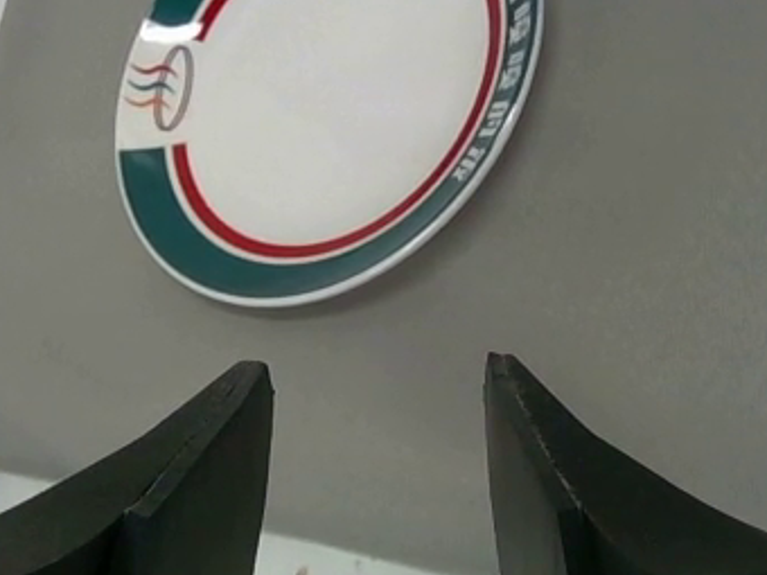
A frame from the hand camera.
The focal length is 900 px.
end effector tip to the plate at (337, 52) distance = 24.2 centimeters.
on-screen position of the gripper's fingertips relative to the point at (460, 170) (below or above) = Below.
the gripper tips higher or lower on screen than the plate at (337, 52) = Lower.
